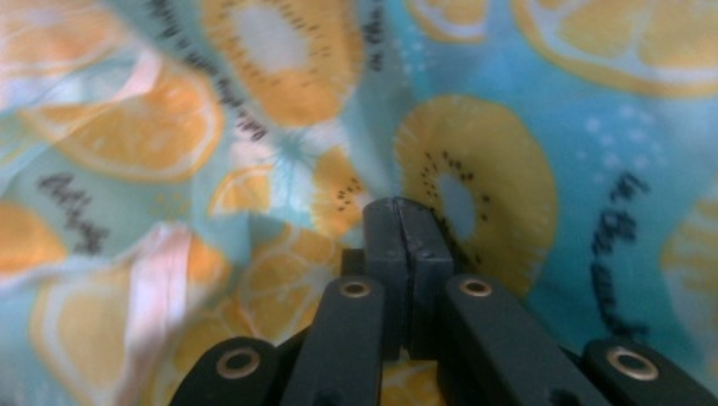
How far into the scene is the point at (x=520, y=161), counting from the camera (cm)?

approximately 8.7 centimetres

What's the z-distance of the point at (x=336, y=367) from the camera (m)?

approximately 0.051 metres

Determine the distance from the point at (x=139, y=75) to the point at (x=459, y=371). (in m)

approximately 0.117 metres

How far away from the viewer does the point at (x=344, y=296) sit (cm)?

approximately 6.7 centimetres

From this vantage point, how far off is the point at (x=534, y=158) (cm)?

approximately 8.6 centimetres

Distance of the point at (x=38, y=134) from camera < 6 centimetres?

no

